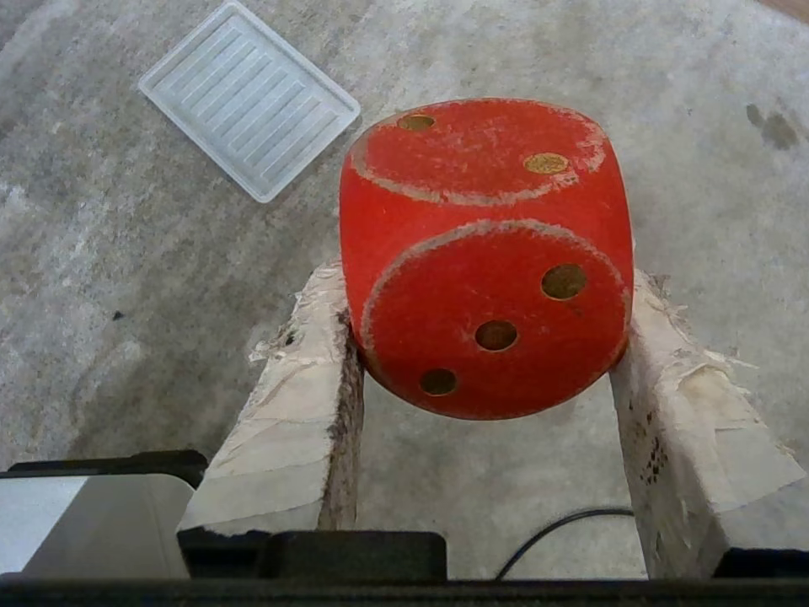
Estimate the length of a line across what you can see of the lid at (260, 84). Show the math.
Actual size ≈ 18.6 cm
Edges: (200, 148), (295, 48)
Size in pixels = √((295 - 200)² + (148 - 48)²) = 138 px
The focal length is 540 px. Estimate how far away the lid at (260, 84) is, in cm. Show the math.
Depth = focal length × actual size / size in pixels = 540 × 18.6 / 138 = 72.8 cm
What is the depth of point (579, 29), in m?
0.715
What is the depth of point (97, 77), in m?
0.754
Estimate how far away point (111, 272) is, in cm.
69.0
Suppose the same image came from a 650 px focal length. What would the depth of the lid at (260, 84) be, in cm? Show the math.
Depth = focal length × actual size / size in pixels = 650 × 18.6 / 138 = 87.6 cm
